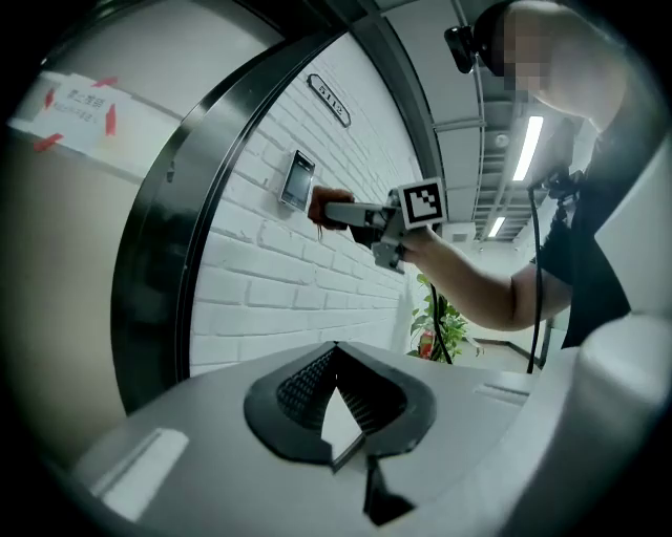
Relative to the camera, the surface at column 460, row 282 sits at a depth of 231 mm.
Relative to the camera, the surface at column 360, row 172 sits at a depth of 652 mm.
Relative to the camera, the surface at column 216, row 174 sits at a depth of 207 mm.
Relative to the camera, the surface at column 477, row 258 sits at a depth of 3762 mm.
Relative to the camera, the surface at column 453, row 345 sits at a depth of 1108 mm.
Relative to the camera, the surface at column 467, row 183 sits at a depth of 2116 mm.
